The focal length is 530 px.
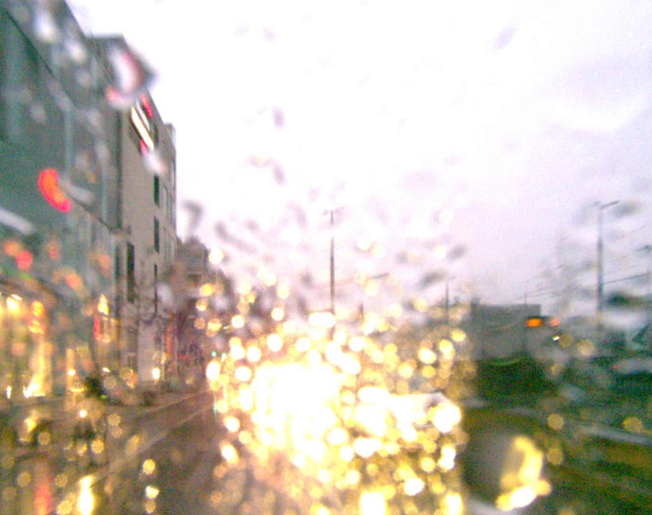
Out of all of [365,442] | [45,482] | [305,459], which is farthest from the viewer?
[365,442]

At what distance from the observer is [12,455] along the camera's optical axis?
9.11m

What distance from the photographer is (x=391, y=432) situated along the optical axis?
9.11m

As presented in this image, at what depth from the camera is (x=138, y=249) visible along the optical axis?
33.8m

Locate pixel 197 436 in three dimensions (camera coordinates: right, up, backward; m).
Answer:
(-2.95, -4.01, -11.34)

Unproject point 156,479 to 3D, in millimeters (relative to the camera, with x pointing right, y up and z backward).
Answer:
(-2505, -3232, -7170)

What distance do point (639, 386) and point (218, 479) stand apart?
5.51m

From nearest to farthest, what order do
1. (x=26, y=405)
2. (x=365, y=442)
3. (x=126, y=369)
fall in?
(x=365, y=442) < (x=26, y=405) < (x=126, y=369)

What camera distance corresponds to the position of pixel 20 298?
11.5 metres

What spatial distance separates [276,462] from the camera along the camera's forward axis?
826cm

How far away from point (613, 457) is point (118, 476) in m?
6.79

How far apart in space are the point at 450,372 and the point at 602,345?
39.4 m

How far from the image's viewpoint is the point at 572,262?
2230cm

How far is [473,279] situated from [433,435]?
2354 centimetres

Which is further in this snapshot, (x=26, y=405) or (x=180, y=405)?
(x=180, y=405)

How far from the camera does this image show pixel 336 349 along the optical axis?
153ft

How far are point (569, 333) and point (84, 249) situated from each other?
21.2m

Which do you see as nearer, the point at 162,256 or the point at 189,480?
the point at 189,480

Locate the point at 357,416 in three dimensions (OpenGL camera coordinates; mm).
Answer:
(541, -2865, -9438)

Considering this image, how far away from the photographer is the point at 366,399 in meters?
9.83

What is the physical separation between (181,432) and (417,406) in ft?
20.4

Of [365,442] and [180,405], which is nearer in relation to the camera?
[365,442]

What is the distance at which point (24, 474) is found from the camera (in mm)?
7650
